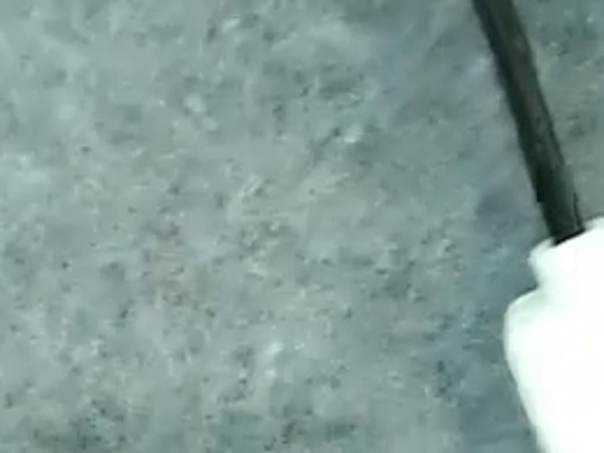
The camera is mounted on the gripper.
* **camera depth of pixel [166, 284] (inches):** 6.3
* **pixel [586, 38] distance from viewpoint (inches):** 5.6
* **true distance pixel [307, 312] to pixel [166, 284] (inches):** 0.8
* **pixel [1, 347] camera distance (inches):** 6.5
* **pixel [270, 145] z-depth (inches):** 6.0
